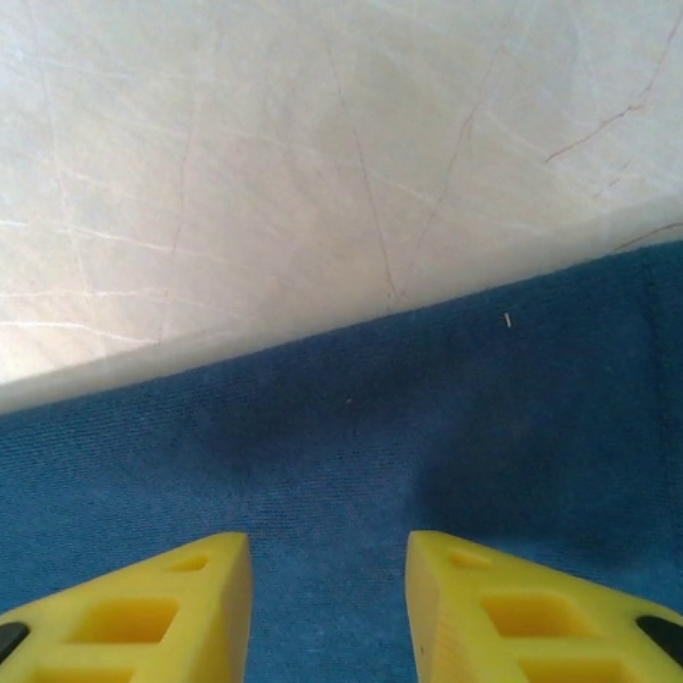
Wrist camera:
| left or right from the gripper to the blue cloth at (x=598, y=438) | right |
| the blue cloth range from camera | 0.087 m |
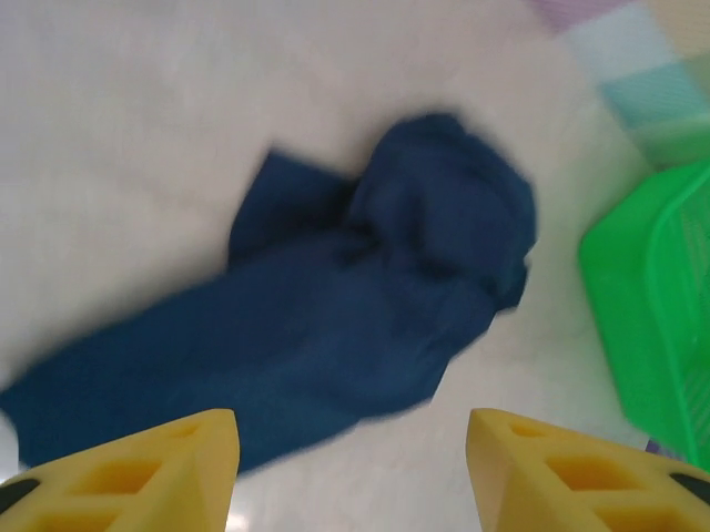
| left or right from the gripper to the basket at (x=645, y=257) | right |
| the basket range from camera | 0.418 m |
